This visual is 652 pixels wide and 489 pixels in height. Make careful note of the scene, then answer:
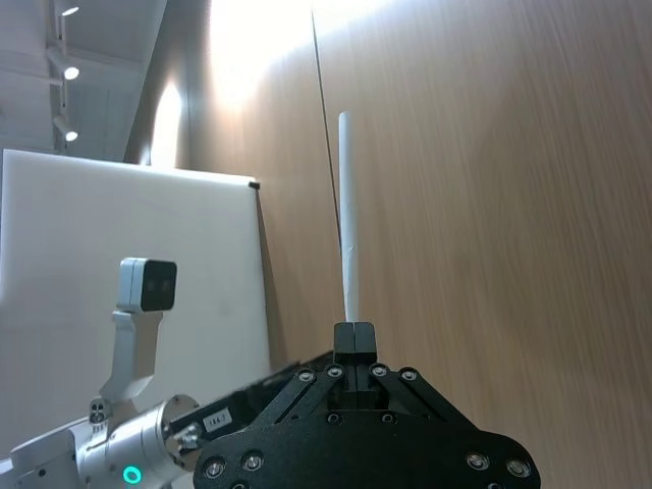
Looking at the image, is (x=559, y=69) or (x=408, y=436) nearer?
(x=408, y=436)

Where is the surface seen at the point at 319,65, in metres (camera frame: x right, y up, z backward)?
(-0.018, 0.371, -0.827)

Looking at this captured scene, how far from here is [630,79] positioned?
355 millimetres

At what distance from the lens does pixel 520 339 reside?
0.443 m

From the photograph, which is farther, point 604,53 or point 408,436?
point 604,53

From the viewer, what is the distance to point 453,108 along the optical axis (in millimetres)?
528

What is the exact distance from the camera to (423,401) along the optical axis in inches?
5.32

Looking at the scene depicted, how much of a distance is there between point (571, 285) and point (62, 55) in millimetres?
4846

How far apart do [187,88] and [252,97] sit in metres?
0.914

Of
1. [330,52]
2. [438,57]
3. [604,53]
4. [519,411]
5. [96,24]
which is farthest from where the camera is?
[96,24]

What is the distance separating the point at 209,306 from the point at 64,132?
459.3 cm

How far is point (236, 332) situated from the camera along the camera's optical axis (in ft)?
3.310

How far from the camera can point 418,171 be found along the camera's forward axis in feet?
1.913

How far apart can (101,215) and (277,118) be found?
1.573 feet

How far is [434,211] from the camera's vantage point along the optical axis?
21.93 inches

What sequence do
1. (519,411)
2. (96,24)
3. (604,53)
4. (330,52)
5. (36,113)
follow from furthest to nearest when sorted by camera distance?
(36,113), (96,24), (330,52), (519,411), (604,53)

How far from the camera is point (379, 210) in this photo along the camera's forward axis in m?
0.660

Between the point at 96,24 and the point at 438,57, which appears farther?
the point at 96,24

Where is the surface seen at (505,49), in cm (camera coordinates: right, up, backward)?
(20.7, 22.7, -46.2)

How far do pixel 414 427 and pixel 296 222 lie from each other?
32.75 inches

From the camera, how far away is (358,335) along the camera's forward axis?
16.1cm

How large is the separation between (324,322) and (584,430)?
0.505m

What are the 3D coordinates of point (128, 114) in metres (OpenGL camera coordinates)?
(-2.236, 1.459, -4.459)
